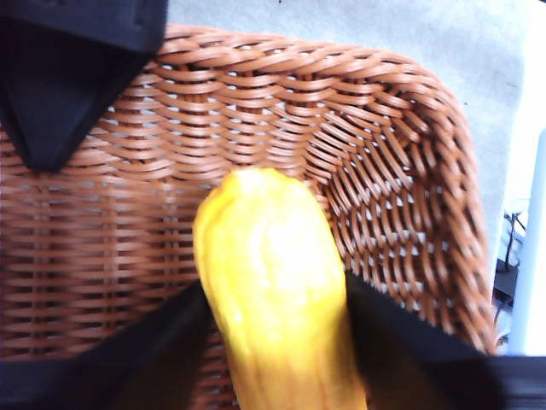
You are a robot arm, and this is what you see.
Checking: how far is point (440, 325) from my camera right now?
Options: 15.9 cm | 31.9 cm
15.9 cm
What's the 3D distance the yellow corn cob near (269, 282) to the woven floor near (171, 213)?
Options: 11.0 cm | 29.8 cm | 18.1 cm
11.0 cm
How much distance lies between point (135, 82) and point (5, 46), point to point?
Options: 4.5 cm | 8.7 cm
4.5 cm
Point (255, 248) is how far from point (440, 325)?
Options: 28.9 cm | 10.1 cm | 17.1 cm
10.1 cm
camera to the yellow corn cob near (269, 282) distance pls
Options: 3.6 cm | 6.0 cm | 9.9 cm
9.9 cm
